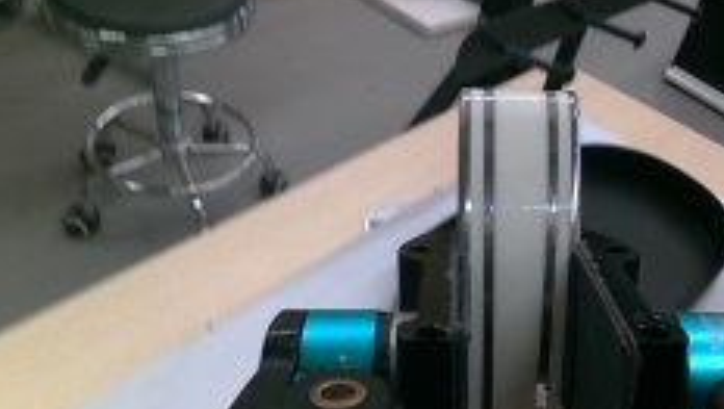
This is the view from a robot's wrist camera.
I need to know if the spot at (17, 126) is closer than 0.8 m to the camera.
[a] Yes [b] No
b
I want to know how far the spot at (613, 48) is from the camera.
[a] 0.49 m [b] 1.06 m [c] 0.23 m [d] 2.28 m
d
Can you tell how far the spot at (410, 23) is from the camera?
[a] 3.70 m [b] 2.18 m
b
Tell me the distance from the camera to the spot at (700, 241).
[a] 0.50 m [b] 0.93 m
a
